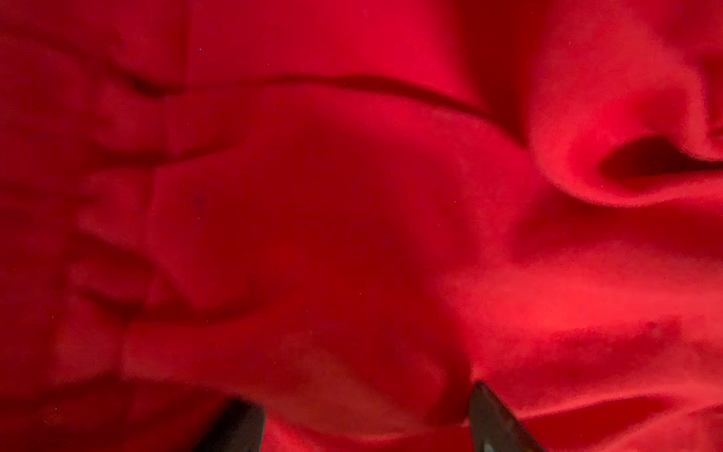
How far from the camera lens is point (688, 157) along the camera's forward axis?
0.245 ft

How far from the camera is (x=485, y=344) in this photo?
0.324 ft

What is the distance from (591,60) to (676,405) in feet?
0.420

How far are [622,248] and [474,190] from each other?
47 mm

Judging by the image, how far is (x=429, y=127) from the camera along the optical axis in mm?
78

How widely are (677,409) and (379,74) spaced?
6.23 inches

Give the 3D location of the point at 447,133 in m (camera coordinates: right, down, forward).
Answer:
(0.022, -0.022, 0.078)

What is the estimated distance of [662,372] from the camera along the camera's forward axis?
0.101m

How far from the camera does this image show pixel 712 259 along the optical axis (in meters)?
0.085

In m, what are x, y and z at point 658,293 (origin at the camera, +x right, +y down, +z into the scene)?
(0.090, 0.019, 0.091)

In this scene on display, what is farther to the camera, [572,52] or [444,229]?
[444,229]

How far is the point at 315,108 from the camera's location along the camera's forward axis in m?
0.074

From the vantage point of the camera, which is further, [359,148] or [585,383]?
[585,383]

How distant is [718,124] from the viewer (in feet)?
0.210

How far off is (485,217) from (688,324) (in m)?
0.083

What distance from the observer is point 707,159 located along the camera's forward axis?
0.075m

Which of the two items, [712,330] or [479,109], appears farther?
[712,330]
